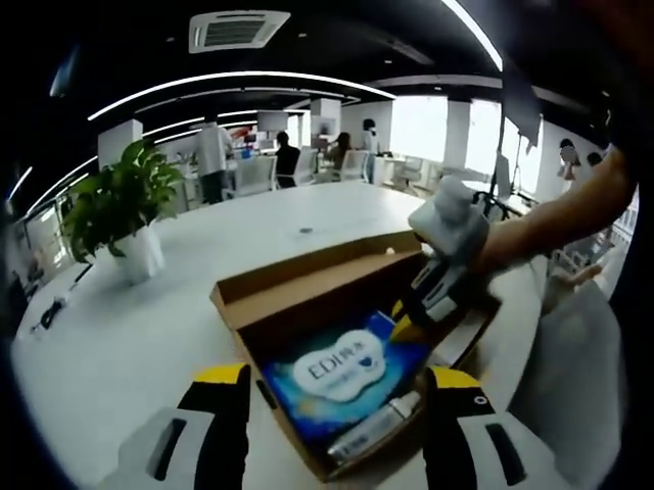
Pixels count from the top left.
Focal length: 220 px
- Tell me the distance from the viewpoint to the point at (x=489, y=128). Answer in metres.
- 2.851 metres
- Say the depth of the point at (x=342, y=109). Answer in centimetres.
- 536.8 centimetres
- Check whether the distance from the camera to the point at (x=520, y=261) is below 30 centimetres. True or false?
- True
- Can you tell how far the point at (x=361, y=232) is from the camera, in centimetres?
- 61.0 centimetres
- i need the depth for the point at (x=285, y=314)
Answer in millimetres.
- 214 millimetres
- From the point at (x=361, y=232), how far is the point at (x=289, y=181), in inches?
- 90.7 inches
